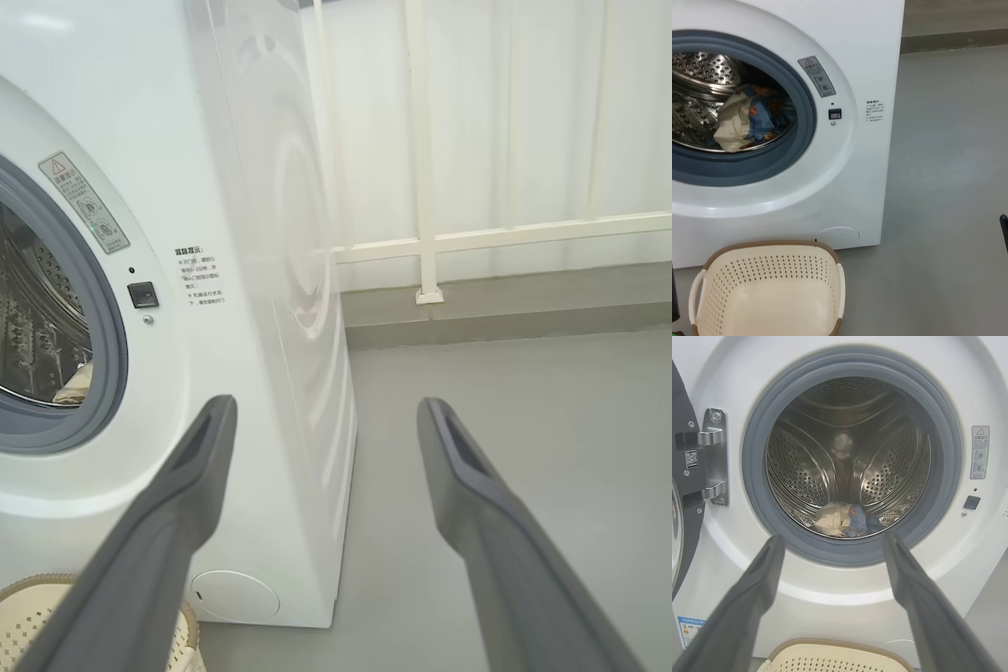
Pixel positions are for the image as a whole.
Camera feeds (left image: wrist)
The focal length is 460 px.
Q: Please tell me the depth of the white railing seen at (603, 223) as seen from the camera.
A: 1.21m.
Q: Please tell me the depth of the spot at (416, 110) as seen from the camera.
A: 1.16m.
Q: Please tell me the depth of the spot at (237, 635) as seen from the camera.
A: 0.57m.
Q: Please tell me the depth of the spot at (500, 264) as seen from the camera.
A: 1.41m.
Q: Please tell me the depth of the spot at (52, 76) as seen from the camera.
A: 0.30m.
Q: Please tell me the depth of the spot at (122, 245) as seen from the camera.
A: 0.37m.
